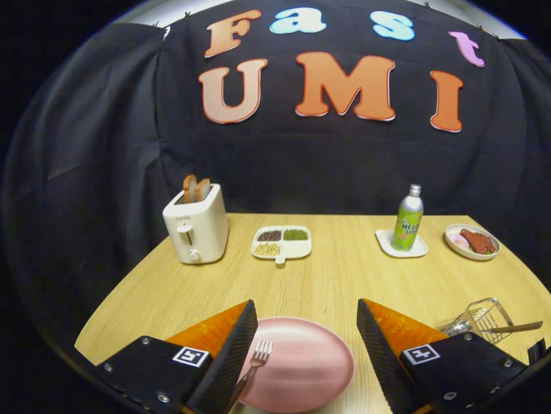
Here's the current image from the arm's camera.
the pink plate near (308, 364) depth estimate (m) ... 0.225
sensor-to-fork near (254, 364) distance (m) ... 0.230
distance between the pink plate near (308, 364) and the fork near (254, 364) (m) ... 0.081
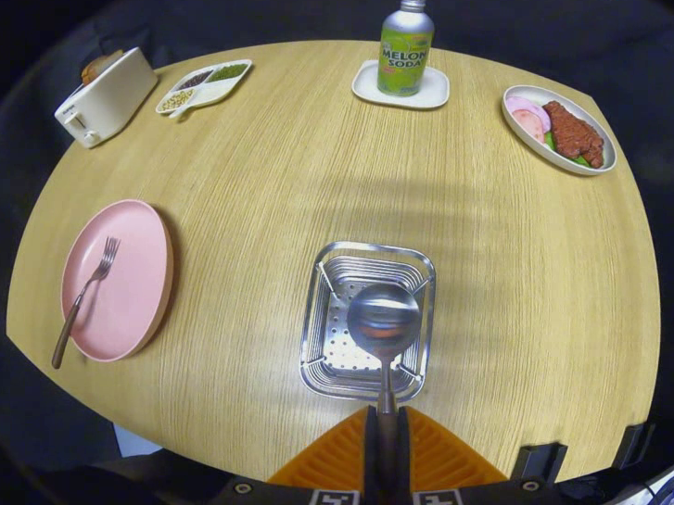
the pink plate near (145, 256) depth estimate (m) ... 0.311
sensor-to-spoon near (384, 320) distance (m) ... 0.152
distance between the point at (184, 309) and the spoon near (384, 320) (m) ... 0.235
